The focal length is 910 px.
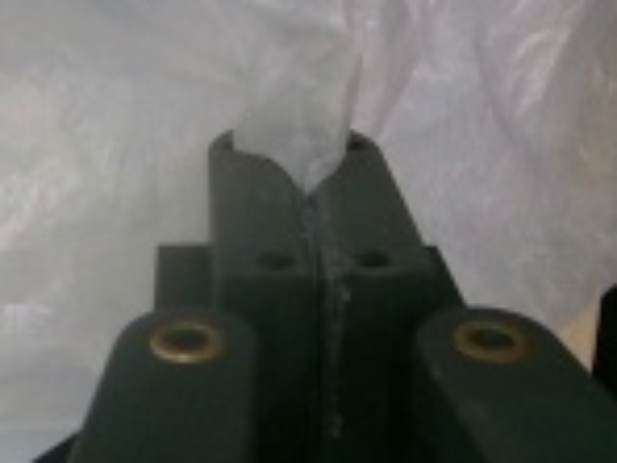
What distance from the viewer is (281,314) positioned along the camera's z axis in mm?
82

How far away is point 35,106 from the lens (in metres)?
0.122

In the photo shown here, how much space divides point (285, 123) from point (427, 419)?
4.6 centimetres

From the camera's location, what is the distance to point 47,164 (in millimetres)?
121

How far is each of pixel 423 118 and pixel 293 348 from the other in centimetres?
5.6

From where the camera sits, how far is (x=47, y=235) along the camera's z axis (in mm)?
122

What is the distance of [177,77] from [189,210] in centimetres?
1.8

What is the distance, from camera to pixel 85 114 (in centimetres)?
12.0

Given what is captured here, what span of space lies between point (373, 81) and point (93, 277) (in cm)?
4.6

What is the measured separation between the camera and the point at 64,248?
0.122 metres

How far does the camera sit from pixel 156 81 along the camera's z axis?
11.8 cm

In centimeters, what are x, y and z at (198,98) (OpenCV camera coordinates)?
(-1.5, -1.7, 11.6)

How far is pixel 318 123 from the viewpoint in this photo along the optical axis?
0.351 ft

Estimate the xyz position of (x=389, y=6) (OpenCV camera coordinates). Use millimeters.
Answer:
(11, -31, 124)

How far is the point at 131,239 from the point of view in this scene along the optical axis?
119 mm

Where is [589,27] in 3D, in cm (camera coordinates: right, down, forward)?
(4.3, -3.2, 14.4)

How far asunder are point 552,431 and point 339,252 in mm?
26

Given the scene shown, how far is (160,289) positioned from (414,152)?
5.3cm
